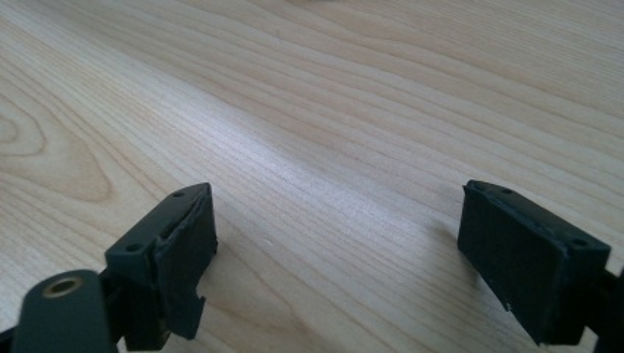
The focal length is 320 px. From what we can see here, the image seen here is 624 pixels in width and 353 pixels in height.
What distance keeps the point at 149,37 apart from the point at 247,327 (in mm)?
141

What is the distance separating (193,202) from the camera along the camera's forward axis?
0.078 m

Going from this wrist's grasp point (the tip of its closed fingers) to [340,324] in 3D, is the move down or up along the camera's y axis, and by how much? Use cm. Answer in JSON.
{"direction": "down", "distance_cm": 3.8}

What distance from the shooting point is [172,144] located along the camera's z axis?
0.127 metres

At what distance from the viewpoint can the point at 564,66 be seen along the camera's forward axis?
0.147 meters

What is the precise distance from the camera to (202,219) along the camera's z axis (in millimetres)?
81

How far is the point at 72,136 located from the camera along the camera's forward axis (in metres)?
0.128

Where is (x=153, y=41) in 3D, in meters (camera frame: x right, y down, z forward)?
(-0.076, -0.065, 0.154)

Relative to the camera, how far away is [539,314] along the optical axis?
0.211 ft

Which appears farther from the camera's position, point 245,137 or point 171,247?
point 245,137

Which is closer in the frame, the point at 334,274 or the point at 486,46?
the point at 334,274

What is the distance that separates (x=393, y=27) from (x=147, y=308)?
0.518 feet

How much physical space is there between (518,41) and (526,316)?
141 mm

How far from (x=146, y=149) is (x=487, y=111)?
141mm

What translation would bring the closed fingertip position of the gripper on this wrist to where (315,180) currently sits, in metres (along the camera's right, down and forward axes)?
(-0.007, -0.005, 0.007)

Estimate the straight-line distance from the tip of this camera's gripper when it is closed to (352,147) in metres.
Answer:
0.023

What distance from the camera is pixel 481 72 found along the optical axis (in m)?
0.145

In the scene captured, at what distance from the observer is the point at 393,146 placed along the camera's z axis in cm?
12.6

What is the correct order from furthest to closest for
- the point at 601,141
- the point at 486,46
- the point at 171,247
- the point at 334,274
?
1. the point at 486,46
2. the point at 601,141
3. the point at 334,274
4. the point at 171,247

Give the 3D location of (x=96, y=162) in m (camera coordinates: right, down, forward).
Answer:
(-0.083, -0.005, 0.122)

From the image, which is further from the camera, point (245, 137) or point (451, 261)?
point (245, 137)

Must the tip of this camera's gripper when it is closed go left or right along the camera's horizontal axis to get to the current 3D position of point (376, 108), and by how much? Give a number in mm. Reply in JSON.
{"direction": "right", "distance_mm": 18}

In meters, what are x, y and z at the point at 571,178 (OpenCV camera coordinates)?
(0.098, 0.001, 0.120)

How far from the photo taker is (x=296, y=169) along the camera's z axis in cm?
12.1

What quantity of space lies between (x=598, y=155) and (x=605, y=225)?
30 mm

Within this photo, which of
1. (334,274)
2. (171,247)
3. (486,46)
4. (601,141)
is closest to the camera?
(171,247)

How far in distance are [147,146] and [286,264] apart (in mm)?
73
